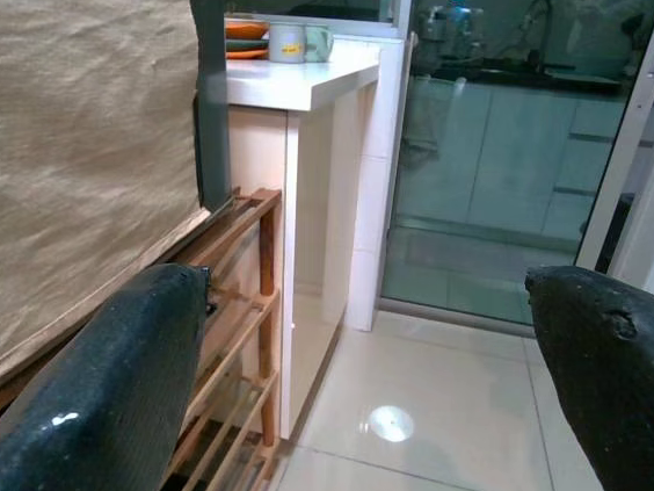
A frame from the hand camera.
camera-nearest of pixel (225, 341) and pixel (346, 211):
pixel (225, 341)
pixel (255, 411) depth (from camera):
80.5 cm
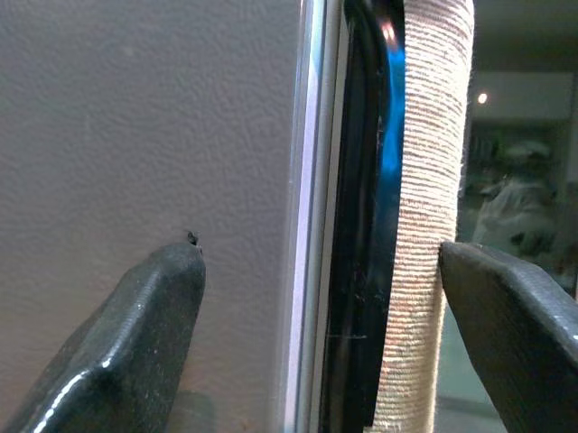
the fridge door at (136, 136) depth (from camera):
10.3 cm
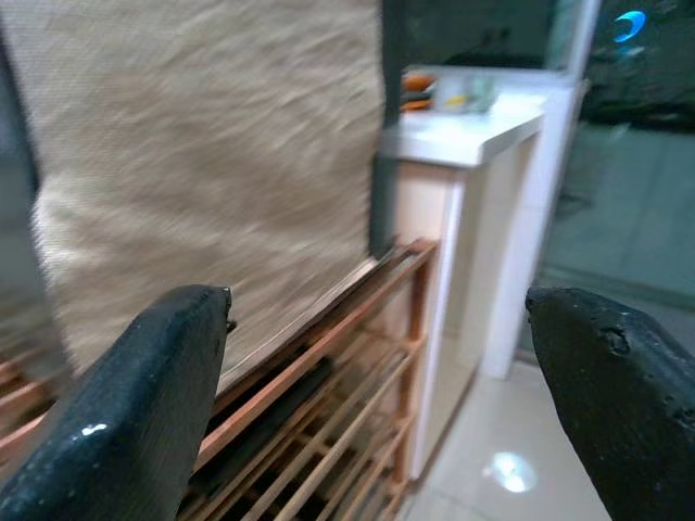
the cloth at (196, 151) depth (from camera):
26.2 cm
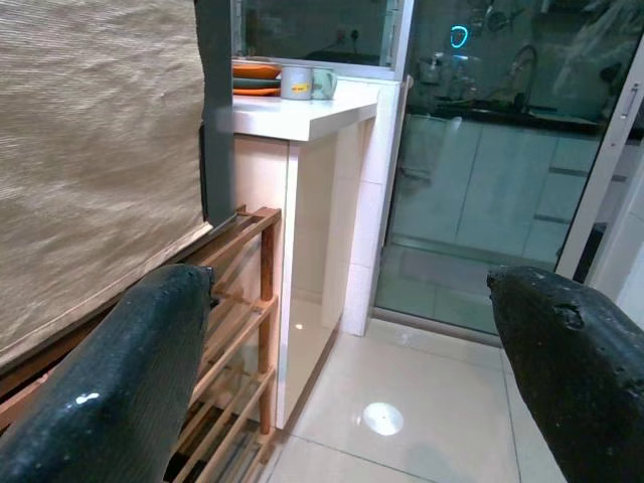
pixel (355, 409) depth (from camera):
103.7 cm
